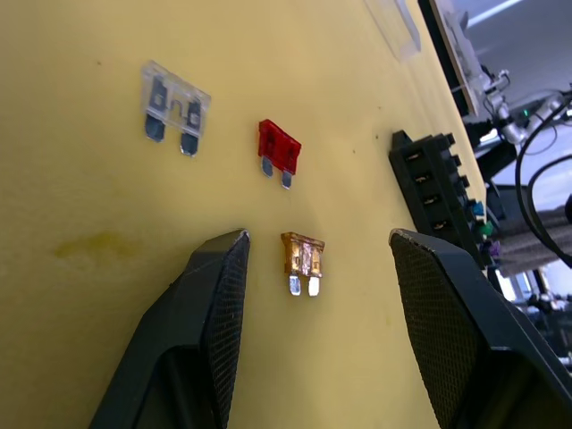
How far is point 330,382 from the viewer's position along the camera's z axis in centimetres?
10.9

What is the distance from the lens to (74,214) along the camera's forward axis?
0.066 metres

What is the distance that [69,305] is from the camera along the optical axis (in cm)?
6.2

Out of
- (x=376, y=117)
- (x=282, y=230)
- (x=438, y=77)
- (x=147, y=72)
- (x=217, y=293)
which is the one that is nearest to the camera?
(x=217, y=293)

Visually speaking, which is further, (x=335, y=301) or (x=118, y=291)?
(x=335, y=301)

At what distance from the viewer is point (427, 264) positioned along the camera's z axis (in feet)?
0.240

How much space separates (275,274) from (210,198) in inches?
1.17

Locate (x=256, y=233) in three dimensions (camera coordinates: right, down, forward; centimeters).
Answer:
(-0.8, 0.5, 10.3)

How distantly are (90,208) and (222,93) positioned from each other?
5.7 cm

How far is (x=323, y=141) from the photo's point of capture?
152 mm

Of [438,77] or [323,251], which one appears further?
[438,77]

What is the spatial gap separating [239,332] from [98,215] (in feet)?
0.126

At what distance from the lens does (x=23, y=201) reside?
0.197ft

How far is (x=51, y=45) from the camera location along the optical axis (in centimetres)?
7.1

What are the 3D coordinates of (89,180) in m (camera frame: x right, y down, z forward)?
(-0.039, -0.007, 0.070)

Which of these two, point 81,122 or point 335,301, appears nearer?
point 81,122

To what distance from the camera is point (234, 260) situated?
0.075 m

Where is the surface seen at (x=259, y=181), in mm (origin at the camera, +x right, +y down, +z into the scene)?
(-8, -11, 110)

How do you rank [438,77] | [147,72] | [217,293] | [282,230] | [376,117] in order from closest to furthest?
1. [217,293]
2. [147,72]
3. [282,230]
4. [376,117]
5. [438,77]

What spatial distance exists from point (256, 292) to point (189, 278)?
0.031 meters

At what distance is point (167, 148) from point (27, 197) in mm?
33

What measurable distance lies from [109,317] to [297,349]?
55mm

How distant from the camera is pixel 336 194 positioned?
14.7 centimetres
